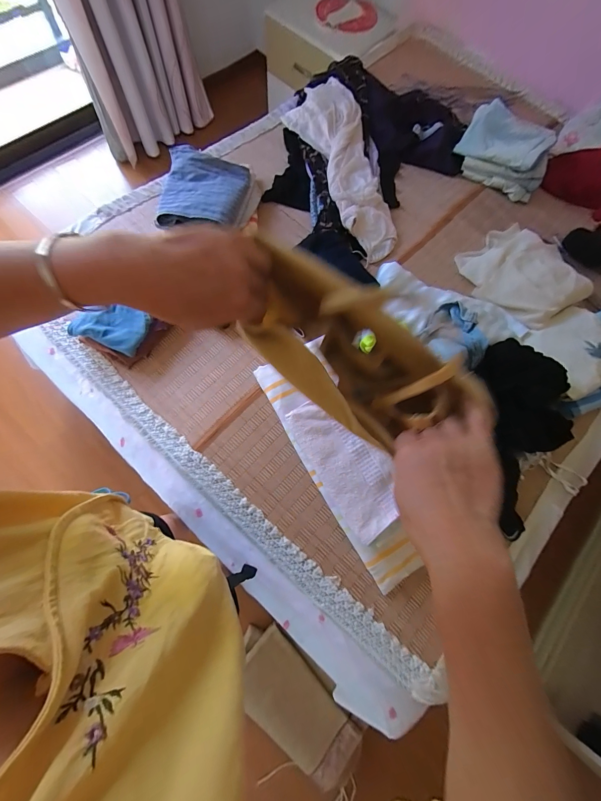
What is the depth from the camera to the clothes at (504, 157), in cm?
108.1
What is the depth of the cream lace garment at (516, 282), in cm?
93.5
